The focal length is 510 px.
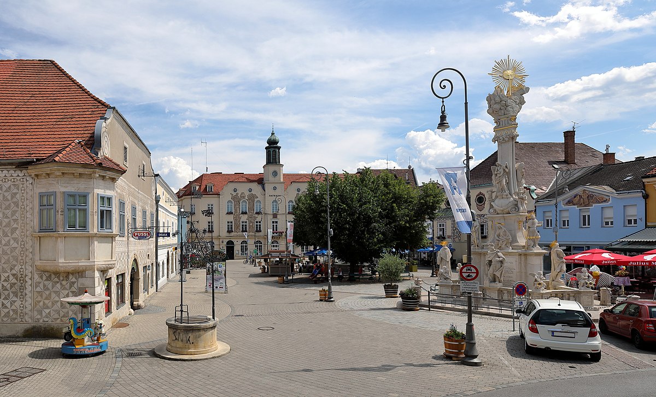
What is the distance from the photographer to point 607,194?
126ft

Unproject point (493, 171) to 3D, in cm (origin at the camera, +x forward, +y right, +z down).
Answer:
(2583, 832, -136)

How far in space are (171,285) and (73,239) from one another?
2364 centimetres

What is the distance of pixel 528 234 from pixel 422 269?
3290 centimetres

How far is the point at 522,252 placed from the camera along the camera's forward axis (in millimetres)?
23375

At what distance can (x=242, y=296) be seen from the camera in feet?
101

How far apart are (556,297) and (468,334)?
11.7 meters

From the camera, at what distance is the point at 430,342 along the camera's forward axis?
16047 millimetres

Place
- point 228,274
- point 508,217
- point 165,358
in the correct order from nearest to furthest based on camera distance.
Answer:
1. point 165,358
2. point 508,217
3. point 228,274

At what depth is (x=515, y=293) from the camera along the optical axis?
20562 millimetres

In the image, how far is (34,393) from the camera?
430 inches

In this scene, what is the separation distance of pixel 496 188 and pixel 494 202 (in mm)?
731

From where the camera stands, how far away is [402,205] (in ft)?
140

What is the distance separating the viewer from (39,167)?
1658 cm

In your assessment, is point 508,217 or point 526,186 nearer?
point 508,217

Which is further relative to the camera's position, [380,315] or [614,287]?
[614,287]

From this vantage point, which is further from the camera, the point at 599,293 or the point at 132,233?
the point at 599,293

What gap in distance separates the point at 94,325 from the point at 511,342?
490 inches

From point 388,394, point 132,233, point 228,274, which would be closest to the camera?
point 388,394

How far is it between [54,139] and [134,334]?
739 cm

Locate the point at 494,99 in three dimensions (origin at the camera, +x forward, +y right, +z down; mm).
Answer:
(25562, 8287, -4940)

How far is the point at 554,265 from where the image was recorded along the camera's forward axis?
23.4m

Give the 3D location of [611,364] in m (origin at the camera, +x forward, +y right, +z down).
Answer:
(13.11, 7.24, 4.24)
